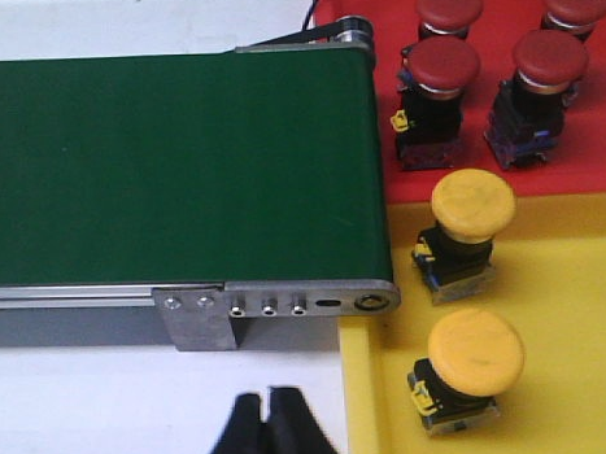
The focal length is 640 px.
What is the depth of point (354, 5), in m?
0.487
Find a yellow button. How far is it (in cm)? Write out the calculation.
Pixel: (476, 349)
Edge pixels: (428, 352), (523, 352)
Apparent size = 523 - 428 = 95 px
Physical size ≈ 3.7 cm
Distance = focal length · physical size / apparent size = 640 · 3.7 / 95 = 24.9 cm
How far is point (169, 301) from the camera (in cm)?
30.2
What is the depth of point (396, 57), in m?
0.456
